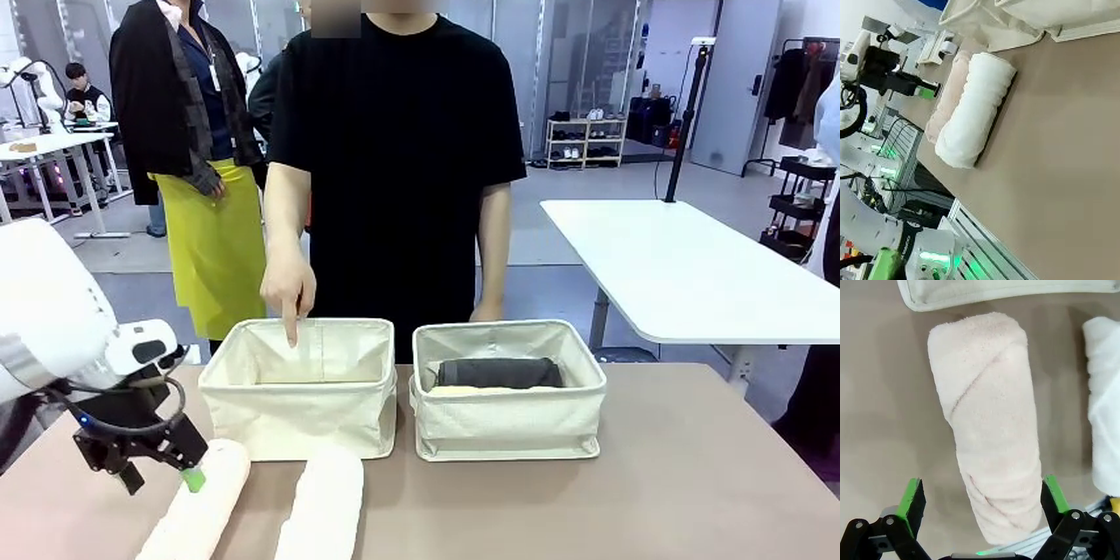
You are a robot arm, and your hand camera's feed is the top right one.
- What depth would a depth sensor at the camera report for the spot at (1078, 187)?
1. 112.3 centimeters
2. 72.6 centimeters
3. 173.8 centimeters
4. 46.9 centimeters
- 4
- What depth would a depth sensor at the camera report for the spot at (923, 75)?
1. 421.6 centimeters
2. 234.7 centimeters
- 2
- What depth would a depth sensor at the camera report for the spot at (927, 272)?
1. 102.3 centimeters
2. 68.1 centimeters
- 1
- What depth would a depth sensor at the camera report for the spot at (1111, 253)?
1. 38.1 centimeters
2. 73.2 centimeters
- 1
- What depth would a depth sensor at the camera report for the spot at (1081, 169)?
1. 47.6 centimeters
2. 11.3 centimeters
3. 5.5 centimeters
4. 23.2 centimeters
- 1
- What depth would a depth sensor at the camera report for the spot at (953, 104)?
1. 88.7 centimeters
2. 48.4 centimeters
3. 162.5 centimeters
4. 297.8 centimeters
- 1
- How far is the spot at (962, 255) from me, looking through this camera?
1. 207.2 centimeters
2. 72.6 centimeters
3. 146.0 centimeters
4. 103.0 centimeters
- 4
